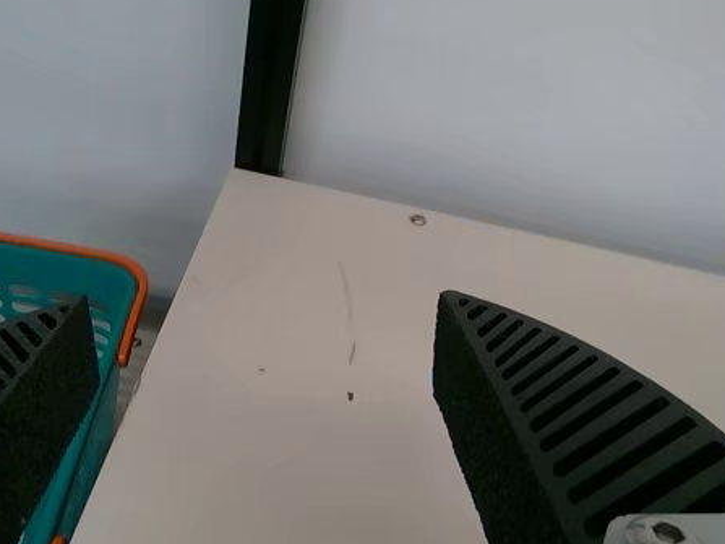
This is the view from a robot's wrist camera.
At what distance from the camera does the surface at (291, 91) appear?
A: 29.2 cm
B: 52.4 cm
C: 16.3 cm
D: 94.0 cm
B: 52.4 cm
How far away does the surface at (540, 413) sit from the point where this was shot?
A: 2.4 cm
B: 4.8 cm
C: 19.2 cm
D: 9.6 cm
D: 9.6 cm
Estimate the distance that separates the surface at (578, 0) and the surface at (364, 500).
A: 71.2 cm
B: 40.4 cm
B: 40.4 cm
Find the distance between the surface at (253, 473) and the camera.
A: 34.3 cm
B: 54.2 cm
A: 34.3 cm
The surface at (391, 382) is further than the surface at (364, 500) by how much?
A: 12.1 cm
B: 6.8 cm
B: 6.8 cm
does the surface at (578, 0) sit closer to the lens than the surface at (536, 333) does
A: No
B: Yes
A: No
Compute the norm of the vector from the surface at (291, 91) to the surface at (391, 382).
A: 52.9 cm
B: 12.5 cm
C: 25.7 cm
C: 25.7 cm
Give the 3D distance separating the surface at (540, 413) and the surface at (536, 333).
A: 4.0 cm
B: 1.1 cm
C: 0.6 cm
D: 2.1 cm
D: 2.1 cm
